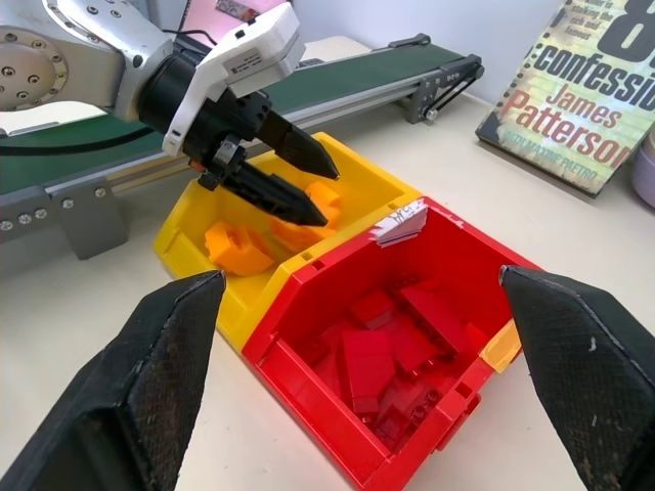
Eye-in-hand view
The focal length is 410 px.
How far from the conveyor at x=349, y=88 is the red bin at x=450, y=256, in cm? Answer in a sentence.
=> The vector from the red bin at x=450, y=256 to the conveyor at x=349, y=88 has a length of 26.8 cm.
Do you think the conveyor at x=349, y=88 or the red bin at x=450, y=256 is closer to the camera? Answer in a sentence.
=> Weighing the conveyor at x=349, y=88 against the red bin at x=450, y=256 for camera distance, the nearer is the red bin.
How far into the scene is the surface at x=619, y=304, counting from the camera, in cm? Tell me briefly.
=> The depth of the surface at x=619, y=304 is 7.3 cm.
